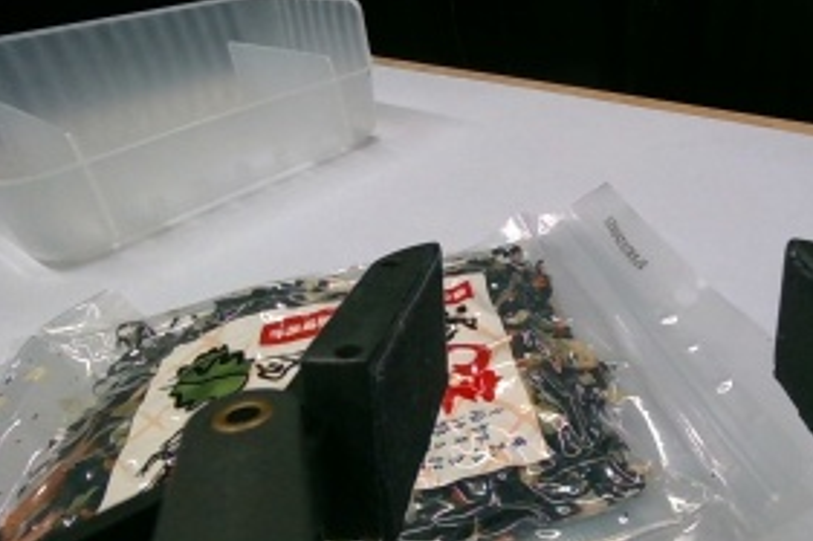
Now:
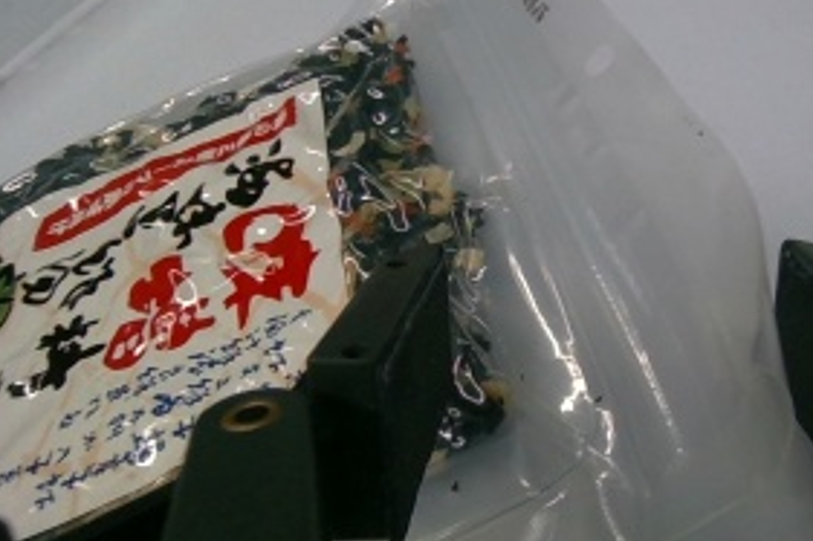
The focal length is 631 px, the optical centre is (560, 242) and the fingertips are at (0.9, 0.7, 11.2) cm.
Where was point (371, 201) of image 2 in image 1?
[537, 353]
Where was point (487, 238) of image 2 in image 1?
[622, 387]
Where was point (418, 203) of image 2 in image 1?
[570, 360]
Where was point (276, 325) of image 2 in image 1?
[478, 415]
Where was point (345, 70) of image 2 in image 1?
[498, 272]
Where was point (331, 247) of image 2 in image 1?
[510, 375]
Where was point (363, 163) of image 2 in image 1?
[529, 330]
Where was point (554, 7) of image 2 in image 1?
[651, 262]
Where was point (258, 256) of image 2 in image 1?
[456, 373]
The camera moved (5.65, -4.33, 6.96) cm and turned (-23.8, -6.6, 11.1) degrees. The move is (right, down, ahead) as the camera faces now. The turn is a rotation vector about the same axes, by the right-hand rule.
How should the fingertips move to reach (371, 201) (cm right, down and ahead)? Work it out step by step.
Match in image 1: (537, 353)
Lens distortion: small
Corrected for the turn = (537, 353) rotated by (23.8, 6.6, -11.1) degrees = (607, 83)
Parallax in x = 607 - 371 = 236 px
Pixels from centre = 607 - 560 = 47 px
Depth = (focal length · move right - pixels from centre · move ahead) / parallax = (631 · 5.65 - 47 · 6.96) / 236 = (3565.15 - 327.12) / 236 = 3238.03 / 236 = 13.7 cm
Right of the camera = (x - centre x) · depth / focal length = (371 - 560) · 13.7 / 631 = -4.1 cm
Down from the camera = (y - centre y) · depth / focal length = (201 - 242) · 13.7 / 631 = -0.9 cm
From the fingertips = (right, down, depth) - fingertips = (-4.1, -0.9, 13.7) - (0.9, 0.7, 11.2) = (-5.0, -1.6, 2.5) cm
Between the fingers? no
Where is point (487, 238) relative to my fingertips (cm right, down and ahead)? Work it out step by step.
Match in image 1: (622, 387)
Lens distortion: small
Corrected for the turn = (622, 387) rotated by (23.8, 6.6, -11.1) degrees = (698, 100)
Parallax in x = 698 - 487 = 211 px
Pixels from centre = 698 - 560 = 138 px
Depth = (focal length · move right - pixels from centre · move ahead) / parallax = (631 · 5.65 - 138 · 6.96) / 211 = (3565.15 - 960.48) / 211 = 2604.67 / 211 = 12.3 cm
Right of the camera = (x - centre x) · depth / focal length = (487 - 560) · 12.3 / 631 = -1.4 cm
Down from the camera = (y - centre y) · depth / focal length = (238 - 242) · 12.3 / 631 = -0.1 cm
From the fingertips = (right, down, depth) - fingertips = (-1.4, -0.1, 12.3) - (0.9, 0.7, 11.2) = (-2.3, -0.8, 1.1) cm
Between the fingers? maybe
